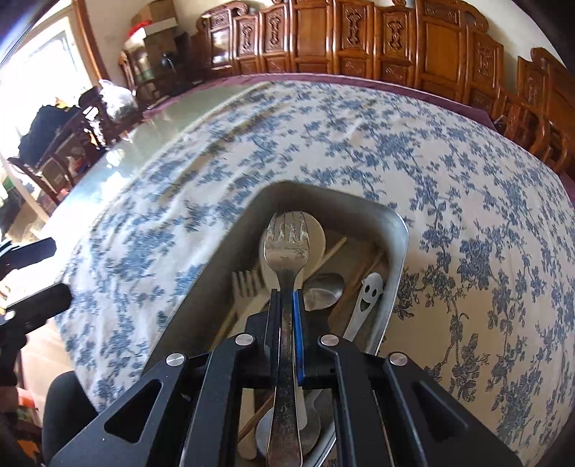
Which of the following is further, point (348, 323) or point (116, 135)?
point (116, 135)

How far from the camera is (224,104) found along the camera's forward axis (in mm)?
475

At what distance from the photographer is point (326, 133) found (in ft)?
1.05

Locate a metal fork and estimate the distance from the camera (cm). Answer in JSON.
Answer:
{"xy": [286, 248], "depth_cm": 13.1}

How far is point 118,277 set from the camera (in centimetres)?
21.6

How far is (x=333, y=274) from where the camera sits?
0.604 ft

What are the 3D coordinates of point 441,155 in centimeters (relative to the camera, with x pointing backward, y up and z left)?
(-26.7, 13.8, -24.6)

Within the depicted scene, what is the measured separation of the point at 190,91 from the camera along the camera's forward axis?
1.16 m

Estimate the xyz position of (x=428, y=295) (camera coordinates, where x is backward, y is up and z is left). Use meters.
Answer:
(-0.161, -0.047, -0.124)

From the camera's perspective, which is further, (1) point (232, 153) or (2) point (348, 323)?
(1) point (232, 153)

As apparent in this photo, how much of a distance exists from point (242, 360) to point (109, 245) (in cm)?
30.9

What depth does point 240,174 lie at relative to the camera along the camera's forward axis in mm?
286

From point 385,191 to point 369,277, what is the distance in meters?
0.12

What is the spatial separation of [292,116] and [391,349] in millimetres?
402

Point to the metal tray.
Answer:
[397, 266]

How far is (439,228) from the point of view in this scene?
197 mm

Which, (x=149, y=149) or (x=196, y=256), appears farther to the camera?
(x=149, y=149)

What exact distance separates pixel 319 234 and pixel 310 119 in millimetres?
287

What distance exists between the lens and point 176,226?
0.25 metres
